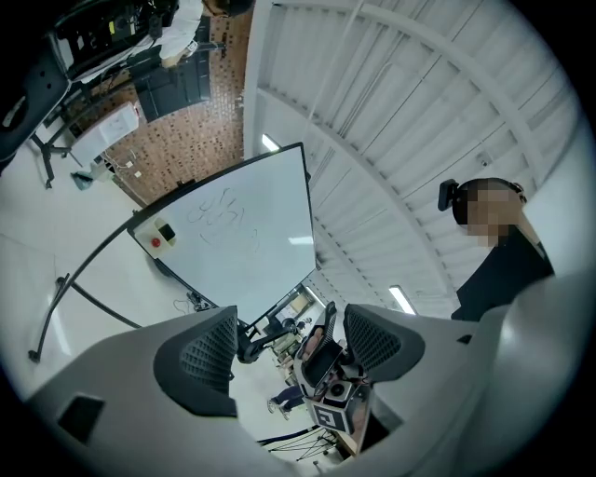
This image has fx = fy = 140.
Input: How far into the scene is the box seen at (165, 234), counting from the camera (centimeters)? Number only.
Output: 38
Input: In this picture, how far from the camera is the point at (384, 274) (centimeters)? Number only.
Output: 241
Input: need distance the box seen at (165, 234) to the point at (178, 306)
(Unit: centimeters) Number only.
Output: 205
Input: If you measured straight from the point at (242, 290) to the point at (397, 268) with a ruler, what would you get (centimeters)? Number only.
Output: 246
